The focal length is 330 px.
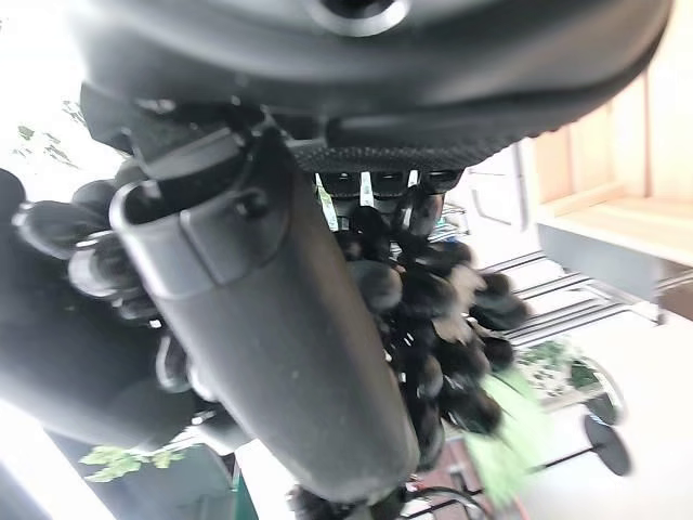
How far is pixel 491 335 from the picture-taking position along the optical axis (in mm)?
144

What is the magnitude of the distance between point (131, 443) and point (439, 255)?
13.6cm

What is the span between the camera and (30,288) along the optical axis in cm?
10.0

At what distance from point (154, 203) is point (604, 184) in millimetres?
612

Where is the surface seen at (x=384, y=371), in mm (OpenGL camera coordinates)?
(10, -25, -82)

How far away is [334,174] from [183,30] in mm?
78

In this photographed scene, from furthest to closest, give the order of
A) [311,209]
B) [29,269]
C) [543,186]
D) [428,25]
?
1. [543,186]
2. [29,269]
3. [311,209]
4. [428,25]

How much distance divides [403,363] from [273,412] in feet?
0.204

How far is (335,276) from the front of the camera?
0.067m

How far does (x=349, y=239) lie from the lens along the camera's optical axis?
0.127m

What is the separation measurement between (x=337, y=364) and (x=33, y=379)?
0.095m

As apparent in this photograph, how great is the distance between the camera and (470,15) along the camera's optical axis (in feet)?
0.131

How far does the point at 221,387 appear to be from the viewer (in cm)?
6.7

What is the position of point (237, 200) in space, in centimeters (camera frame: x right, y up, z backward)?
(-1.7, 1.1, -5.2)

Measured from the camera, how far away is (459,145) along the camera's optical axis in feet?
0.215

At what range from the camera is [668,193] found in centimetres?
41.6

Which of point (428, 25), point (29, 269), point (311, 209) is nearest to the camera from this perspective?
point (428, 25)

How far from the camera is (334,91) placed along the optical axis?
4.9 cm

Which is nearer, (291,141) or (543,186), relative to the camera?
(291,141)

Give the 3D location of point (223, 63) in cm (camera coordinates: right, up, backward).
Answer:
(-1.6, 2.7, -4.3)

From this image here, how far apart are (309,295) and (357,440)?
1.57 inches

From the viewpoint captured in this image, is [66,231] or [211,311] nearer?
[211,311]

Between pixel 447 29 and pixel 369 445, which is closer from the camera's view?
pixel 447 29
